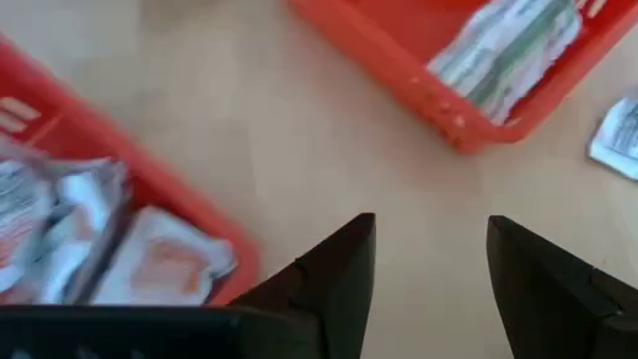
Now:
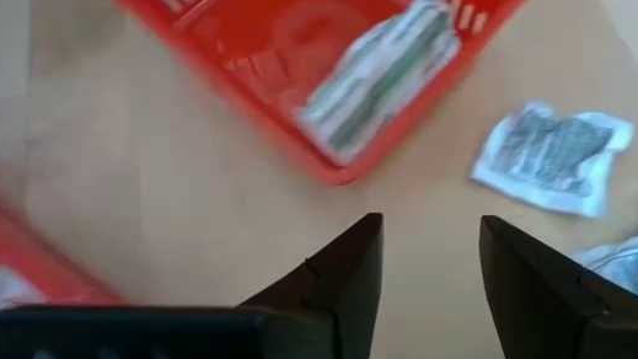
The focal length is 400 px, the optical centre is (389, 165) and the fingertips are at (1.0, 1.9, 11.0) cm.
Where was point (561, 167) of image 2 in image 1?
out of view
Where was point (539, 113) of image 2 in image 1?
out of view
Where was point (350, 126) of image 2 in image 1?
[478, 94]
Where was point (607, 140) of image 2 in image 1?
out of view
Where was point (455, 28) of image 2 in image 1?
[575, 6]
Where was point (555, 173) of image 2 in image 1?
out of view
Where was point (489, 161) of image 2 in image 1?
[607, 141]
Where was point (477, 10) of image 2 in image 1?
out of view
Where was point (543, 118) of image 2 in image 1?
out of view
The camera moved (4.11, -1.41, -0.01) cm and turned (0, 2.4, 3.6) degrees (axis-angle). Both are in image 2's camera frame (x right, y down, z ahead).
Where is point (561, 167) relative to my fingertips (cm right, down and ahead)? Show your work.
Same point in image 1: out of view, so can't triangulate
Estimated depth ≈ 16.6 cm
Right of the camera = (x - centre x) * depth / focal length = (561 - 389) * 16.6 / 400 = 7.1 cm
Down from the camera = (y - centre y) * depth / focal length = (167 - 165) * 16.6 / 400 = 0.1 cm
Offset = (right, down, depth) - fingertips = (7.1, 0.1, 16.6) - (1.0, 1.9, 11.0) = (6.1, -1.8, 5.6) cm
Between the fingers? no
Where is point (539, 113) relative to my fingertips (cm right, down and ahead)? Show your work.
Same point in image 1: out of view, so can't triangulate
Estimated depth ≈ 17.8 cm
Right of the camera = (x - centre x) * depth / focal length = (539 - 389) * 17.8 / 400 = 6.7 cm
Down from the camera = (y - centre y) * depth / focal length = (113 - 165) * 17.8 / 400 = -2.3 cm
Offset = (right, down, depth) - fingertips = (6.7, -2.3, 17.8) - (1.0, 1.9, 11.0) = (5.7, -4.2, 6.8) cm
Between the fingers? no
